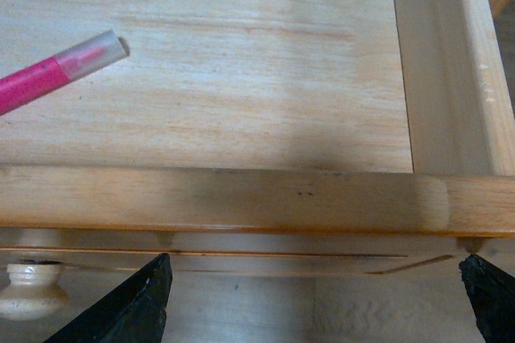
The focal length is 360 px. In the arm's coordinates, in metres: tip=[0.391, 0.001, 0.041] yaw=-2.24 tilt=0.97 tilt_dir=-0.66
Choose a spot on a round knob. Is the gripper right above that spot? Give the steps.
Round knob: at (33, 296)
Going straight down, the gripper lands at: (310, 261)
Error right in the image ≈ -0.102 m
Error up in the image ≈ -0.007 m
Image right, in the arm's axes = (cos(yaw), sin(yaw)) = (cos(-2.24), sin(-2.24)) = (-0.620, -0.784)
Image up, in the arm's axes = (-sin(yaw), cos(yaw)) = (0.784, -0.620)
Move = error right * image right + error up * image up = -0.102 * (-0.620, -0.784) + (-0.007) * (0.784, -0.620) = (0.058, 0.084) m
Goal = tip + move = (0.391, 0.001) + (0.058, 0.084) = (0.449, 0.085) m
Distance to move = sqrt(0.058^2 + 0.084^2) = 0.102 m
Lined up (within 0.02 m)? 0.102 >= 0.02, so no
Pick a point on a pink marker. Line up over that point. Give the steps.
Pink marker: at (77, 62)
Going straight down, the gripper lands at: (310, 261)
Error right in the image ≈ -0.123 m
Error up in the image ≈ 0.118 m
Image right, in the arm's axes = (cos(yaw), sin(yaw)) = (cos(-2.24), sin(-2.24)) = (-0.620, -0.784)
Image up, in the arm's axes = (-sin(yaw), cos(yaw)) = (0.784, -0.620)
Move = error right * image right + error up * image up = -0.123 * (-0.620, -0.784) + 0.118 * (0.784, -0.620) = (0.169, 0.023) m
Goal = tip + move = (0.391, 0.001) + (0.169, 0.023) = (0.560, 0.024) m
Distance to move = sqrt(0.169^2 + 0.023^2) = 0.171 m
Lined up already (within 0.02 m)? 0.171 >= 0.02, so no
